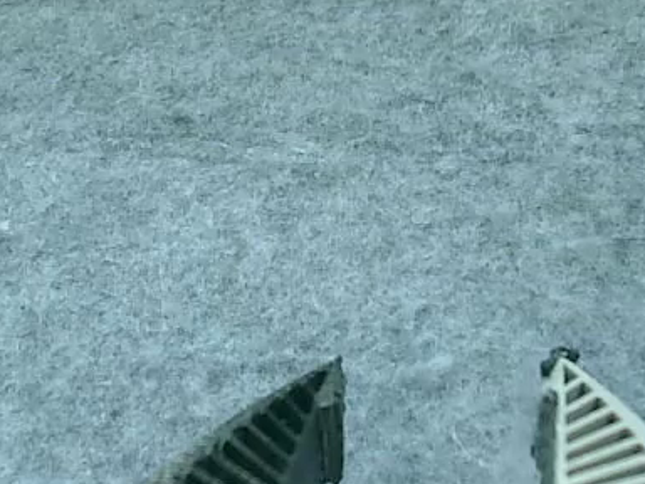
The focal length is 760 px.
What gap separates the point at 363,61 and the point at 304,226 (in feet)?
0.178

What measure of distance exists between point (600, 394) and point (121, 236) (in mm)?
145

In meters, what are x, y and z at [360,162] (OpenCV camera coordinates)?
(0.010, -0.021, 0.202)

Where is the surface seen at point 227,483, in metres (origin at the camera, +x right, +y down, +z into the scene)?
(-0.012, 0.030, 0.096)

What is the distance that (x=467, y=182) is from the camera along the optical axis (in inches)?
7.51

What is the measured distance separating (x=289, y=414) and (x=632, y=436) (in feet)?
0.160

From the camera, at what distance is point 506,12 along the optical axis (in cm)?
21.2

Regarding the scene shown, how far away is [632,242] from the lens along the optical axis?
0.564 ft

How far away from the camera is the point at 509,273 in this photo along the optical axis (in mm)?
177

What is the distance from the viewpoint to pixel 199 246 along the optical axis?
0.670ft

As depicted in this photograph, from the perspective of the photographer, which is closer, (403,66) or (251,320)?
(251,320)

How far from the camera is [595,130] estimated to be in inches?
7.39

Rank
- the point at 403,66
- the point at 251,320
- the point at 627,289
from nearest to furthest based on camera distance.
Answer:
1. the point at 627,289
2. the point at 251,320
3. the point at 403,66

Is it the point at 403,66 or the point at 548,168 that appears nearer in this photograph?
the point at 548,168

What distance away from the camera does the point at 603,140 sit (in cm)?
18.6

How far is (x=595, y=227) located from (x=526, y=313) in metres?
0.027

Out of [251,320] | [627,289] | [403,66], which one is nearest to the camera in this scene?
[627,289]

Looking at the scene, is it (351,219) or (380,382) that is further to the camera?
(351,219)

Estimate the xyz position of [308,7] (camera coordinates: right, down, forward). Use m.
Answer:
(-0.004, -0.071, 0.233)

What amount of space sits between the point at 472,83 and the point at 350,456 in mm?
104

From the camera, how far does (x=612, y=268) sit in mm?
170

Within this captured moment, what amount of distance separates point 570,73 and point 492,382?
0.283 feet

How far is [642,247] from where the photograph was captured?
171 mm
